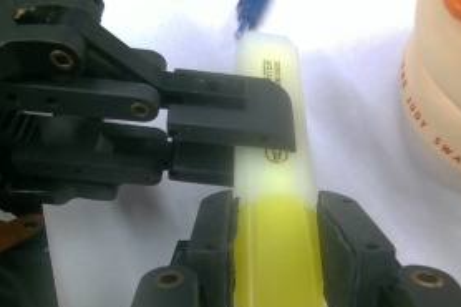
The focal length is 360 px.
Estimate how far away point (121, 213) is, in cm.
17.7
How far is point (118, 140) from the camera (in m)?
0.134
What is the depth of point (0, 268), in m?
0.293
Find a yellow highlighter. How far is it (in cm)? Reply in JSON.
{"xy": [279, 299], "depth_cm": 7.6}
